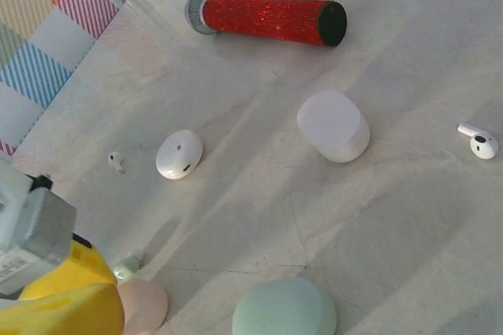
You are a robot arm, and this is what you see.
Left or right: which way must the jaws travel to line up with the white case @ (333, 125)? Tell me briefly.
Right, that's it.
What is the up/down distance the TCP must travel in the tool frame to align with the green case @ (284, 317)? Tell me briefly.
I'd say 9.7cm down.
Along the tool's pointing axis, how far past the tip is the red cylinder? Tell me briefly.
Close to 32.3cm.
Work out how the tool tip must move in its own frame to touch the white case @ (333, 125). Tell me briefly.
Go 1.6cm to the right, 2.5cm down and 17.8cm forward.
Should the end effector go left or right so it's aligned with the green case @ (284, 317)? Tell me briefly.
From what I can see, left.
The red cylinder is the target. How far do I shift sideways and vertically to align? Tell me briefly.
Move the gripper 4.1cm to the left and 2.8cm up.
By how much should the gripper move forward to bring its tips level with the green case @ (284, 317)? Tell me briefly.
7.9cm ahead.
